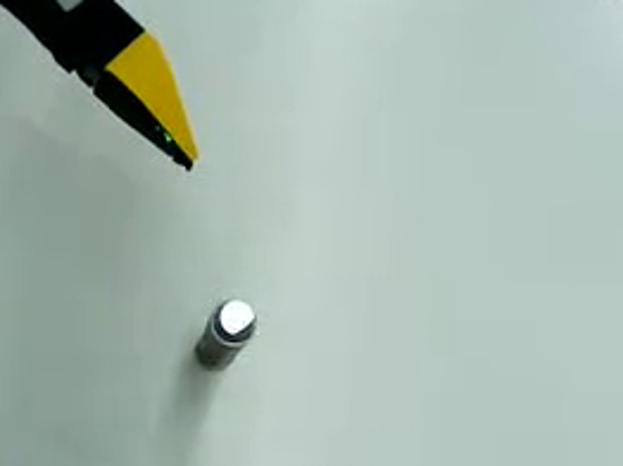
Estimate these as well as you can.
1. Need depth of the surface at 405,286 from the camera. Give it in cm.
about 25.2 centimeters
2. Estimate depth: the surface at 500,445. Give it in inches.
about 9.3 inches
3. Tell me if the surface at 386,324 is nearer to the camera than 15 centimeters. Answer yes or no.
no
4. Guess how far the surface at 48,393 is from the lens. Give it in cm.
about 18.0 centimeters
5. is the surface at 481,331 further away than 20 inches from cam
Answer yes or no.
no
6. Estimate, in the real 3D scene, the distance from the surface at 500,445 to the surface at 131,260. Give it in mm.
about 207 millimeters
